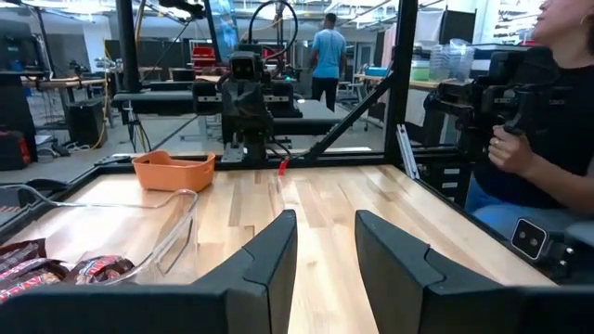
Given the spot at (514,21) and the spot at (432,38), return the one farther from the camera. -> The spot at (514,21), it's more distant.
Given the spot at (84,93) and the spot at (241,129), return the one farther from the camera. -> The spot at (84,93), it's more distant.
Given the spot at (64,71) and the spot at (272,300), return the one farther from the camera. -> The spot at (64,71), it's more distant.
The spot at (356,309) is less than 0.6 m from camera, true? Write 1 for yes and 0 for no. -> 1
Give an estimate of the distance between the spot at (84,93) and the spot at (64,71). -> Best guess: 0.36 m.
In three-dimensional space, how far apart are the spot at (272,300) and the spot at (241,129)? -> Looks like 0.69 m.
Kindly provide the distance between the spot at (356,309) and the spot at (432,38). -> About 3.31 m, straight-line.
